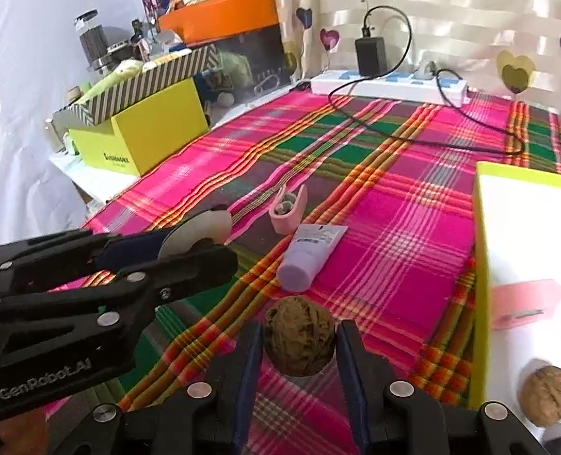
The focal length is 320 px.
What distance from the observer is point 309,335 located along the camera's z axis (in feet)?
0.358

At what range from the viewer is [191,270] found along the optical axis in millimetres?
126

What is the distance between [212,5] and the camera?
42.9 centimetres

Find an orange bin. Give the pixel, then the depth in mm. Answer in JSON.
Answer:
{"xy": [221, 15], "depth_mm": 440}

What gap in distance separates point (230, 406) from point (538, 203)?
0.268 meters

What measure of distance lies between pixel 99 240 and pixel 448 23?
0.538 meters

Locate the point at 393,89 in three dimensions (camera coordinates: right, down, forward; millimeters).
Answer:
(166, -211, 427)

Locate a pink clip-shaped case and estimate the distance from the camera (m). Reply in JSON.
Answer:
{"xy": [289, 209], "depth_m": 0.253}

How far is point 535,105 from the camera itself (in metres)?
0.357

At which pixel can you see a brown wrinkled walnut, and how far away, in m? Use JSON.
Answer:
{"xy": [299, 336], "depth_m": 0.109}

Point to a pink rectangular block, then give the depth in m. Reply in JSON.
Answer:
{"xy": [526, 300], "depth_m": 0.126}

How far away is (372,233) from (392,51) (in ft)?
1.343

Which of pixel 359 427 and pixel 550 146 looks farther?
pixel 550 146

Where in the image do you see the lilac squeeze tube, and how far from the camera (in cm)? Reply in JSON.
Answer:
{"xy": [310, 251], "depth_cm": 19.8}

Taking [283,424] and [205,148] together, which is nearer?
[283,424]

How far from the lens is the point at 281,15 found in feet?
1.537

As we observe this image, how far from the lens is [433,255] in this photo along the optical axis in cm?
19.6

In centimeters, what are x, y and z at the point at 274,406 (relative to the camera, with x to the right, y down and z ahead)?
(-0.4, 9.2, 14.5)

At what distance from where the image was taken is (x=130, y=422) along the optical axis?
65mm

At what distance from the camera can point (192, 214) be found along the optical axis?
11.79 inches

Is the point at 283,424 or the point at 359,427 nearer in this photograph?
the point at 359,427

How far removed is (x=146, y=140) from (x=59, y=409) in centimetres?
35.0

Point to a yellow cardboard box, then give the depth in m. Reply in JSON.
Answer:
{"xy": [154, 131], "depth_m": 0.410}
